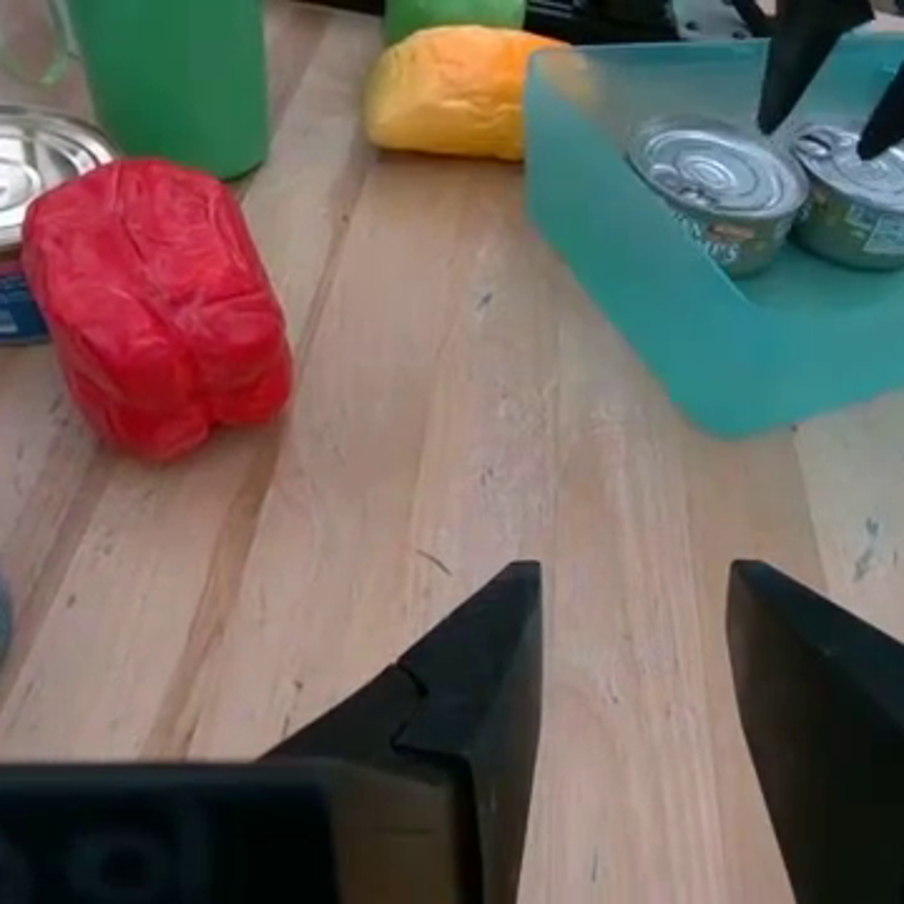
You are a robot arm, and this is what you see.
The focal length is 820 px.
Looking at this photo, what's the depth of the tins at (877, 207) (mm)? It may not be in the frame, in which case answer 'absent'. 377 mm
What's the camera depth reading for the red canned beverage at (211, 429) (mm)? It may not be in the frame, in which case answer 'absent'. absent
